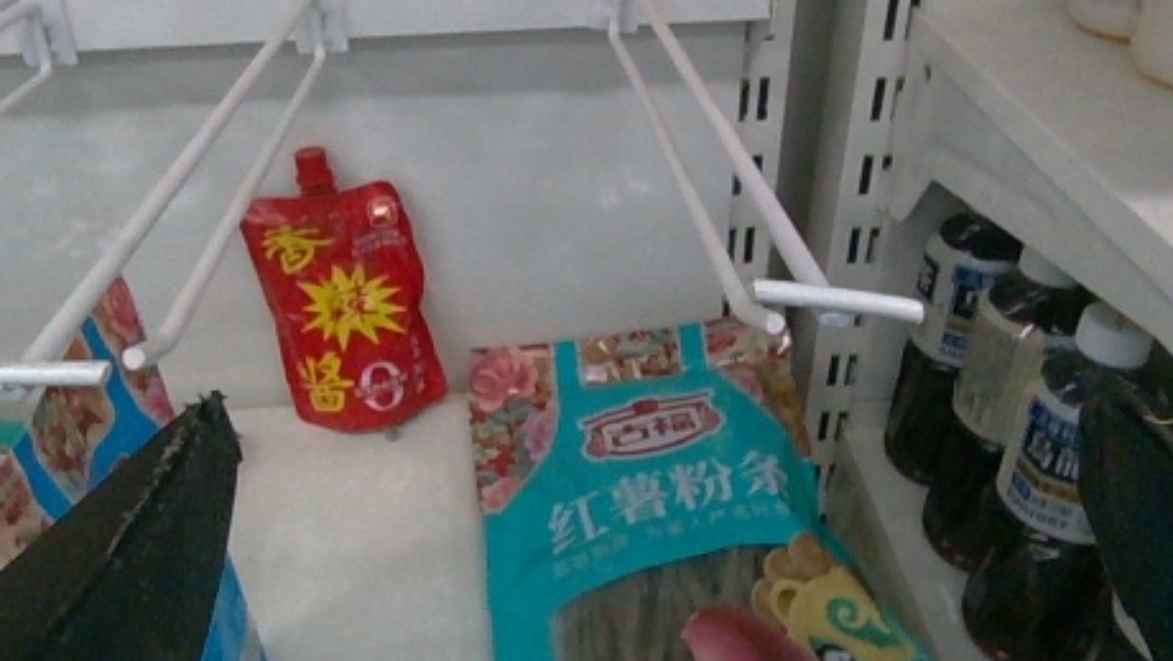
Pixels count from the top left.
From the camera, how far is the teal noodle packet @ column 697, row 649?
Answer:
about 43.3 cm
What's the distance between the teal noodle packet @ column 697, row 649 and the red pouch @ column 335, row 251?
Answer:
about 28.5 cm
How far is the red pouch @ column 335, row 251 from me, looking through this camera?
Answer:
about 57.7 cm
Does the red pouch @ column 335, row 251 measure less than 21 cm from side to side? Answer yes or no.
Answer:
yes
